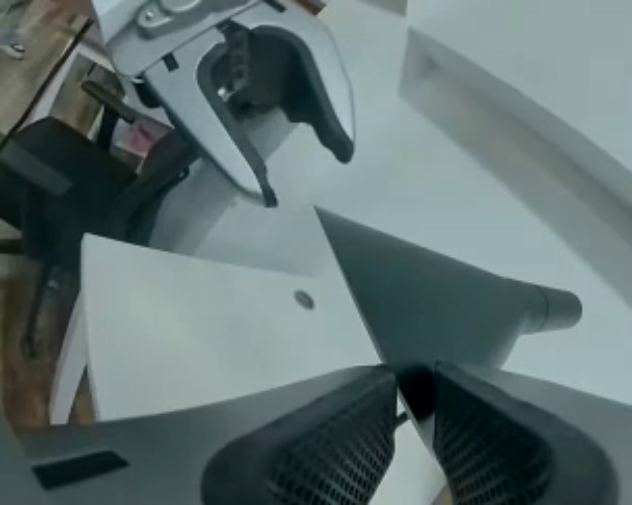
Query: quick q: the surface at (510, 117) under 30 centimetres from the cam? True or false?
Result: False.
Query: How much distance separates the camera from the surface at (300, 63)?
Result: 17.9 centimetres.
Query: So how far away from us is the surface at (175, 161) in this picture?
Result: 78.0 centimetres.
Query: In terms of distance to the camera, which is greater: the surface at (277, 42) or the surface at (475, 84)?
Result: The surface at (475, 84).
